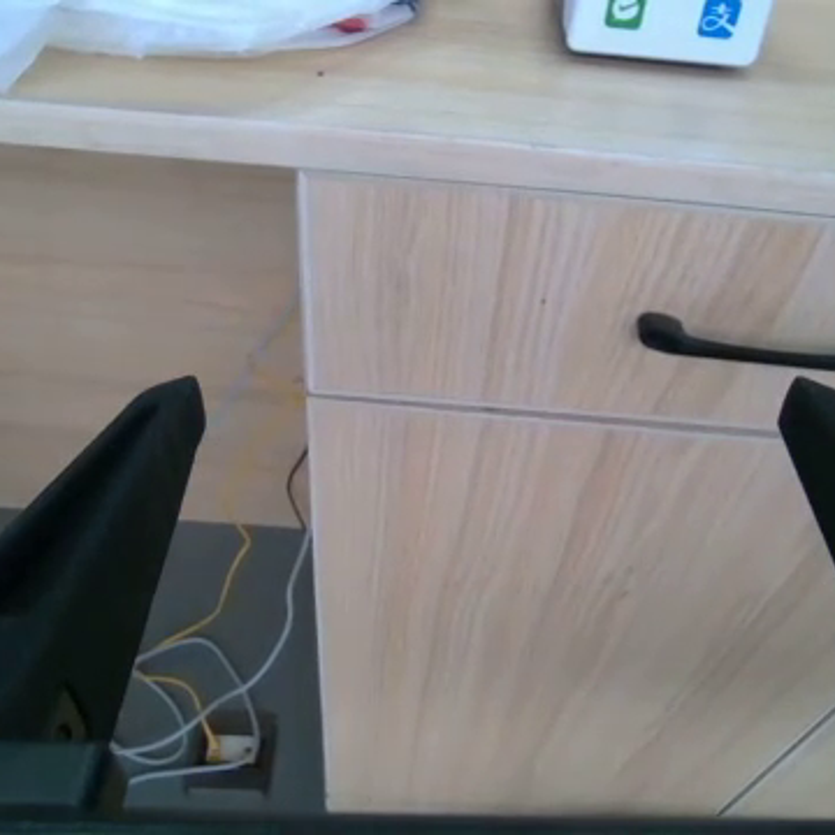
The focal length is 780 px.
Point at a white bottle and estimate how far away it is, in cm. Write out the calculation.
Pixel: (703, 45)
Opposite edges: (567, 33), (764, 33)
Apparent span = 764 − 567 = 197 px
Real span ≈ 9.3 cm
Distance from the camera = focal length × real span ÷ apparent span = 780 × 9.3 ÷ 197 = 36.8 cm
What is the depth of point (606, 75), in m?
0.37
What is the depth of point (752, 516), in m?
0.47
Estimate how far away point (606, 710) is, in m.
0.68
